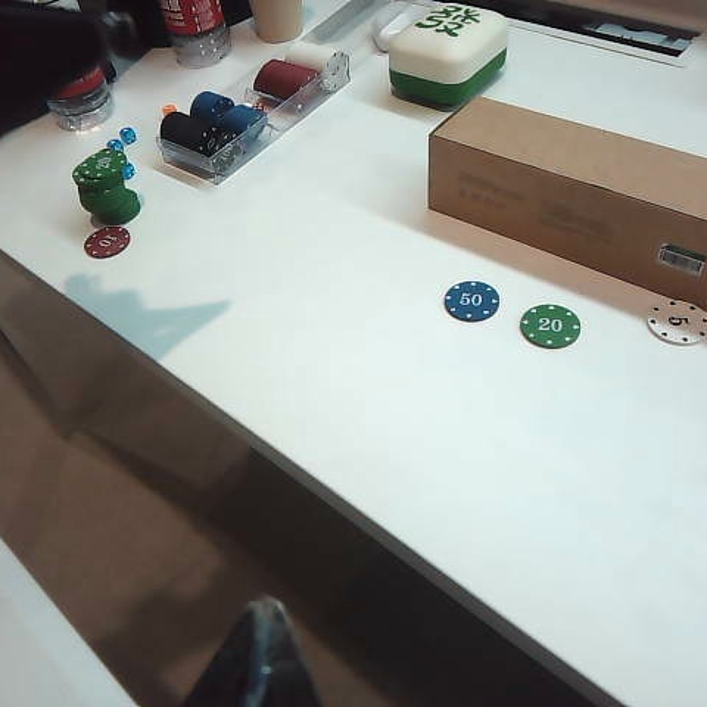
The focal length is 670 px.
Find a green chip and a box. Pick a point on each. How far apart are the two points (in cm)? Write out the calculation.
Green chip: pixel (548, 324), depth ≈ 45.3 cm
Box: pixel (690, 227), depth ≈ 41.6 cm
Difference across the image ≈ 9.5 cm
Depth difference = 45.3 − 41.6 = 3.7 cm
Total distance = √(difference across the image² + depth difference²) = √(9.5² + 3.7²) = 10.2 cm
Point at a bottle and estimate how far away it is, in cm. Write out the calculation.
Location: (195, 22)
Edge pixels: (171, 36), (224, 23)
Size in the image = √((224 − 171)² + (36 − 23)²) = 55 px
Actual size ≈ 5.9 cm
Depth = focal length × actual size / size in the image = 670 × 5.9 / 55 = 71.9 cm
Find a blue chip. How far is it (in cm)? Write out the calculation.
Location: (473, 301)
Edge pixels: (445, 301), (498, 301)
Size in the image = 498 − 445 = 53 px
Actual size ≈ 3.7 cm
Depth = focal length × actual size / size in the image = 670 × 3.7 / 53 = 46.8 cm
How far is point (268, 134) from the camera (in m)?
0.637
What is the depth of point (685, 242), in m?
0.424
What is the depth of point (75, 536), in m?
1.202
